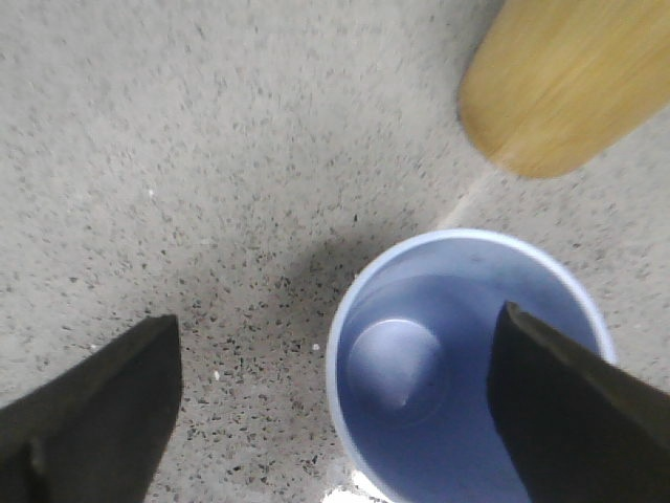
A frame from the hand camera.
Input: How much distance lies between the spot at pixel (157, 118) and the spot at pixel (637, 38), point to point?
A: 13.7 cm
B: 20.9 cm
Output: B
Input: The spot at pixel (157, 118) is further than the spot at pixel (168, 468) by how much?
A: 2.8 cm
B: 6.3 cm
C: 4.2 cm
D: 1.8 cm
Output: C
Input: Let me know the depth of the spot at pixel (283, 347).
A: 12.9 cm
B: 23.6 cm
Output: B
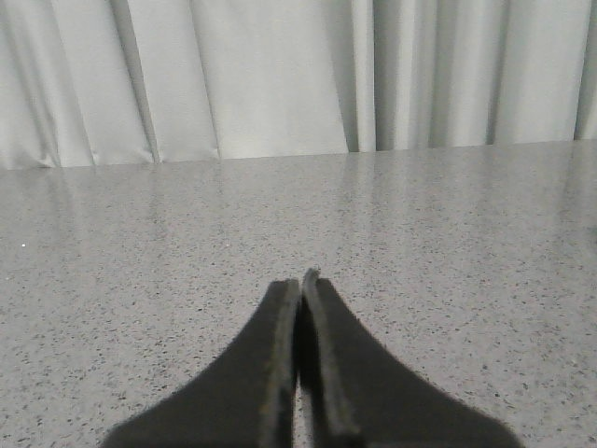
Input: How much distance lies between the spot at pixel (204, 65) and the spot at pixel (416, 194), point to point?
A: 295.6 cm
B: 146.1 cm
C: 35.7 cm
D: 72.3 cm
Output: C
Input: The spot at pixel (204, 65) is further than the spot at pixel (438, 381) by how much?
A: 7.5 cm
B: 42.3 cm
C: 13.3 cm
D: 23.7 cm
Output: B
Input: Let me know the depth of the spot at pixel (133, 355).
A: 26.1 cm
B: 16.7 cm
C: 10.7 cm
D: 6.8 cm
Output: A
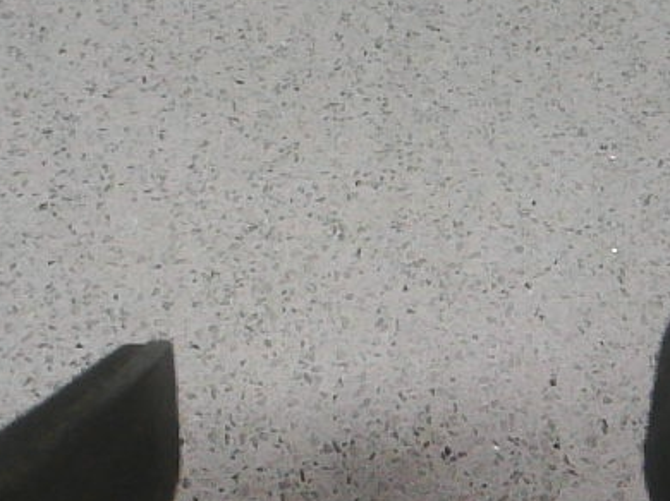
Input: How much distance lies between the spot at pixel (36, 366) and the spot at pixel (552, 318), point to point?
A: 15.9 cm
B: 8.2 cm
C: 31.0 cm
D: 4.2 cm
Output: A
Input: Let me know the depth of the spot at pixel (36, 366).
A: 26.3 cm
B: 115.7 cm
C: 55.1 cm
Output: A
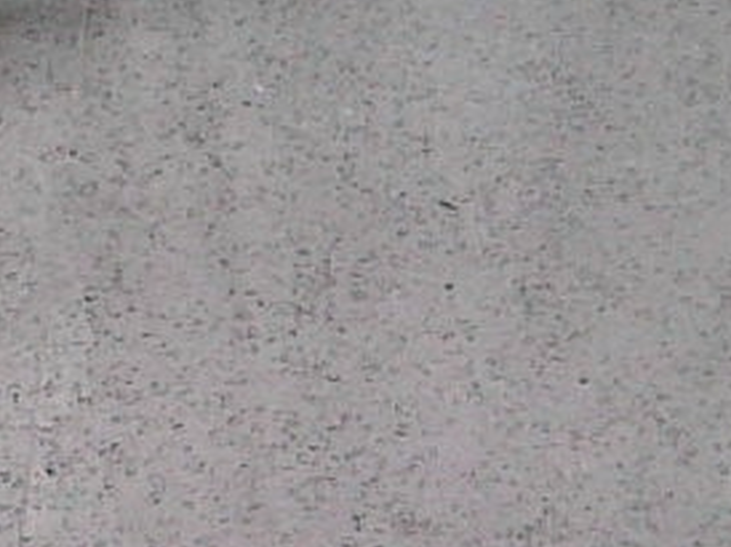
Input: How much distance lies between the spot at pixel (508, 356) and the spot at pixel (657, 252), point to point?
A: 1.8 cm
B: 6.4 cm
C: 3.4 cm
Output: B
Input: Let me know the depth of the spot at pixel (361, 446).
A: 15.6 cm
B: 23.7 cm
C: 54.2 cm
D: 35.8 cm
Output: D
